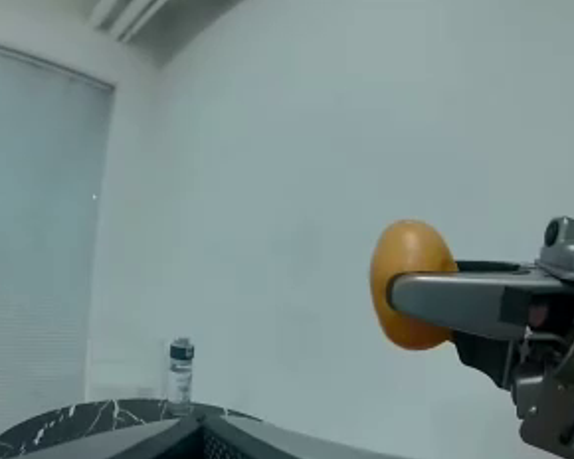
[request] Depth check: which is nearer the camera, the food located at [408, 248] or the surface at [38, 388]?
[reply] The food located at [408, 248]
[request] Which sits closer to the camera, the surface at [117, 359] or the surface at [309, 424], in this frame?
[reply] The surface at [309, 424]
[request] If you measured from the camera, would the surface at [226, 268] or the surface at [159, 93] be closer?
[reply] The surface at [226, 268]
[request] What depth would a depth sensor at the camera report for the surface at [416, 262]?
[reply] 18.5 centimetres
